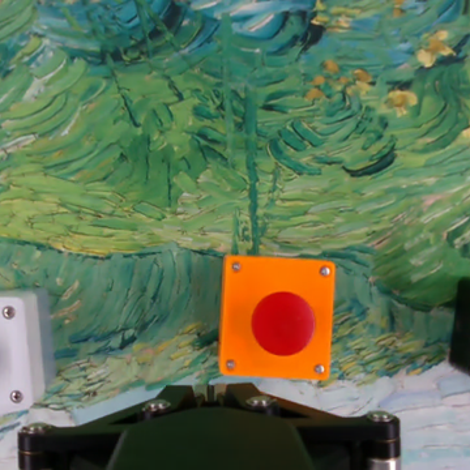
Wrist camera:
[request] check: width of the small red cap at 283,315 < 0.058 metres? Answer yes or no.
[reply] yes
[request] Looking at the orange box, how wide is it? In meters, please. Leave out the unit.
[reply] 0.074
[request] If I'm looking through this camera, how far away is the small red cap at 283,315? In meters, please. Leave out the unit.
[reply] 0.365
